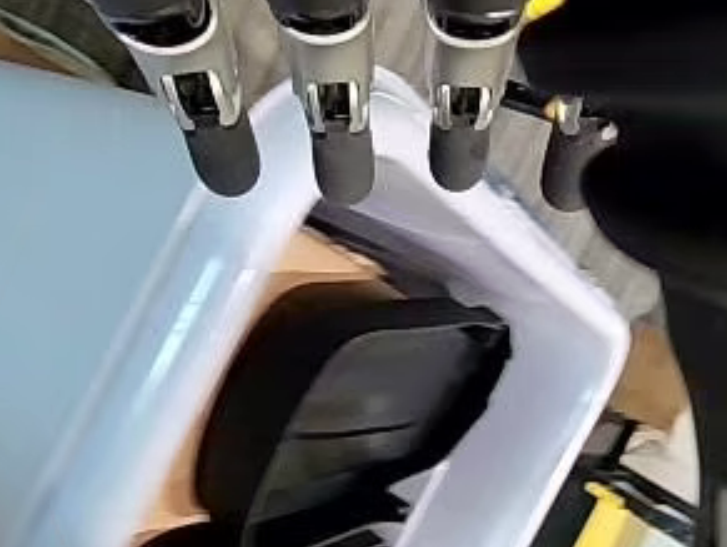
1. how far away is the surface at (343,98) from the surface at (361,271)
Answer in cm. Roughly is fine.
19
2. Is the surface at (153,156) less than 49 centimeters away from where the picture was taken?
yep
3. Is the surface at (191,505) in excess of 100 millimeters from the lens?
yep
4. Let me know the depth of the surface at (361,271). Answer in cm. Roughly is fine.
34
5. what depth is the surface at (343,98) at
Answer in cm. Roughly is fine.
15
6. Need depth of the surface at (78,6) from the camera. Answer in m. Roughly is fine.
0.57
